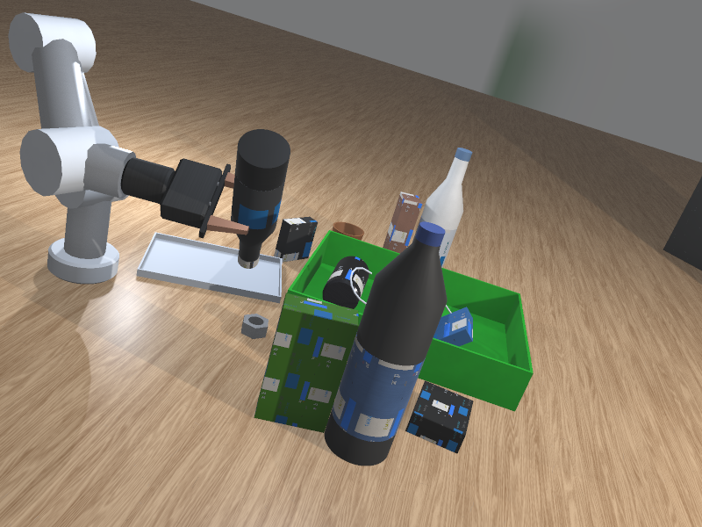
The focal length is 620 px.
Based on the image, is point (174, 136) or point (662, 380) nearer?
point (662, 380)

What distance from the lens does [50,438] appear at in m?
0.675

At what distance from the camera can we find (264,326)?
3.148 ft

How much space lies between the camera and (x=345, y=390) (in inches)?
29.60

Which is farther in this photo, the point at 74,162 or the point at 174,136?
the point at 174,136

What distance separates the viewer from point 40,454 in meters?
0.653

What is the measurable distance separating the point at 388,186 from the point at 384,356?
4.120 ft

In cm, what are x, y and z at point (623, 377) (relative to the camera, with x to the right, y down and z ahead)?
(52.3, 21.8, 118.5)

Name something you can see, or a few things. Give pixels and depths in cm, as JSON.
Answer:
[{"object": "box", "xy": [440, 417], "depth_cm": 84.8}, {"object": "tray", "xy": [211, 268], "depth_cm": 111.8}]

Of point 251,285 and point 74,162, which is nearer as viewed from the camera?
point 74,162

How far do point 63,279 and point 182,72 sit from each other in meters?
1.857

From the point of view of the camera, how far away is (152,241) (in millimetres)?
1128

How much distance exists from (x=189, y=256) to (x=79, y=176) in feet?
1.321

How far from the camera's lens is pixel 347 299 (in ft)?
3.545

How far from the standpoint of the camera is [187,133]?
1.837 m

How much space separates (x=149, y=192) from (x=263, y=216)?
0.145m

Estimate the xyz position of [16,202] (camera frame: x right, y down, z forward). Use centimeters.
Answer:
(-62.2, -11.3, 114.7)

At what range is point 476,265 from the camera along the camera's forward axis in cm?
150.7
